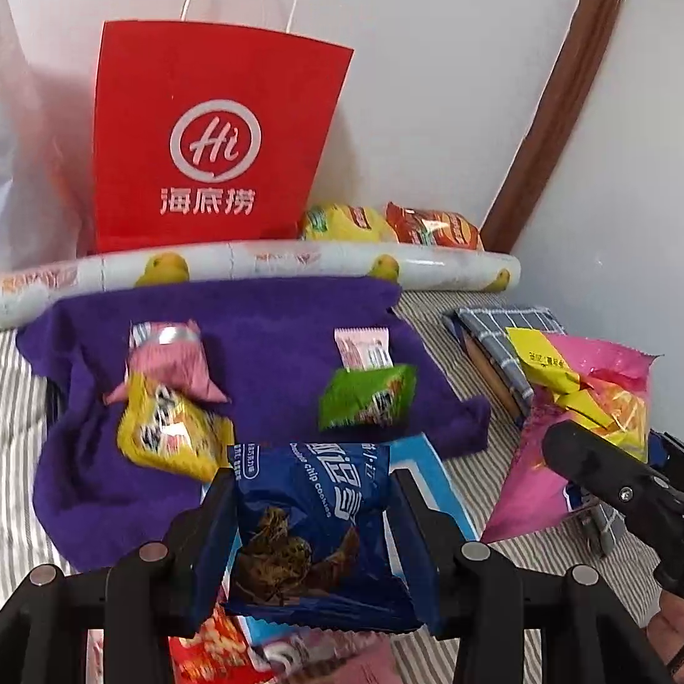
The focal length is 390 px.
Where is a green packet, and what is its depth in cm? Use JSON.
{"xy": [359, 396], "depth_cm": 29.5}
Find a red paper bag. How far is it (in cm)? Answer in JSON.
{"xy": [210, 119], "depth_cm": 27.4}
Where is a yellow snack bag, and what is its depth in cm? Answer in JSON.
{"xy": [168, 432], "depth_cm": 22.6}
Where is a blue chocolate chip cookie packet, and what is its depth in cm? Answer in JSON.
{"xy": [311, 563], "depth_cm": 9.7}
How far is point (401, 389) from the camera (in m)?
0.292
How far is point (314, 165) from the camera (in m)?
0.356
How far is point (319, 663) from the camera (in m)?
0.176
